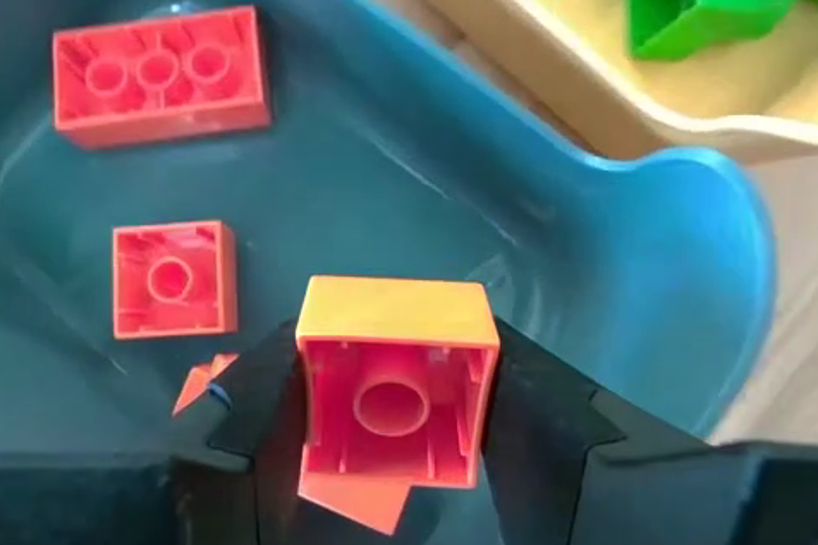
How wide do my fingers need to spread to hold the red block at (158, 76) in meters? -> around 0.037 m
I'm curious how long the red block at (158, 76) is. (Unit: meters) -> around 0.065 m
Can you measure the red-orange block at (396, 337) to the red block at (158, 76) in meters? -> around 0.131 m
Can you see whether the red-orange block at (396, 337) or the red block at (158, 76) is farther from the camera? -> the red block
